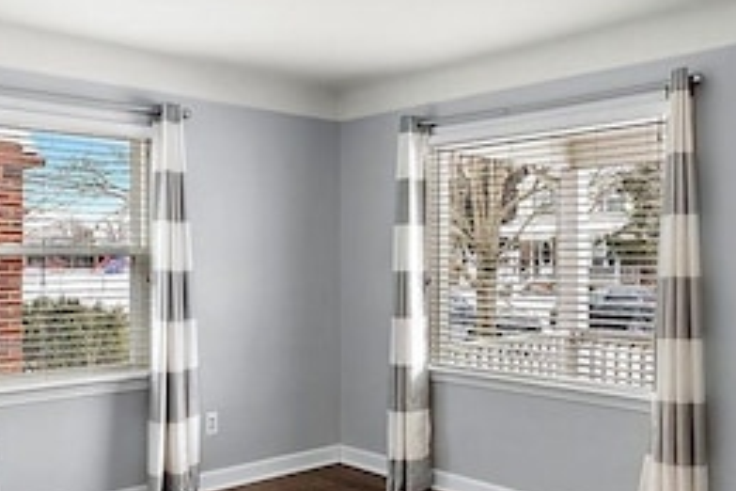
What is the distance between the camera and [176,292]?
183 inches

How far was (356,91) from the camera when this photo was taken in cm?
543

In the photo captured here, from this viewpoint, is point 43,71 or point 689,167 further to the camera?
point 43,71

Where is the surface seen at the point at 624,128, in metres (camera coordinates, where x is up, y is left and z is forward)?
(0.57, -1.27, 3.96)

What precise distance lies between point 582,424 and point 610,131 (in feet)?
4.84

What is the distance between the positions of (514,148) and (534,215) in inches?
15.7

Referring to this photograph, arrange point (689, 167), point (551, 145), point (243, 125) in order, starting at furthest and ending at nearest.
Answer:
point (243, 125), point (551, 145), point (689, 167)

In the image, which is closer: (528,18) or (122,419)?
(528,18)

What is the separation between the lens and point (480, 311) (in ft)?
15.5

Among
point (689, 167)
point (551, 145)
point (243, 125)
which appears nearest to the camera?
point (689, 167)

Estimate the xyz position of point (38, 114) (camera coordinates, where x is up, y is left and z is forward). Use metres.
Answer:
(0.65, 1.61, 4.41)

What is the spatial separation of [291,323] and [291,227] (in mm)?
604

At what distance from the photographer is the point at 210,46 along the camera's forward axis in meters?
4.54

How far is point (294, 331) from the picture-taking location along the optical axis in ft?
17.6

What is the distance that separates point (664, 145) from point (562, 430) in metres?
1.53

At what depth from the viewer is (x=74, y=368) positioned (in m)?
4.61

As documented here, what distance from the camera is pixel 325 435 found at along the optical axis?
5.50 metres

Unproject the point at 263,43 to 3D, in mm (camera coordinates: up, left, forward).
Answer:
(1041, 513, 4426)

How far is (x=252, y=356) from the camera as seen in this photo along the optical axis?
517 centimetres

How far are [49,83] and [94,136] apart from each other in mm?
347

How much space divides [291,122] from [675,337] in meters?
2.84

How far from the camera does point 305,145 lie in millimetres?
5416

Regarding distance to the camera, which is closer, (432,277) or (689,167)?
(689,167)
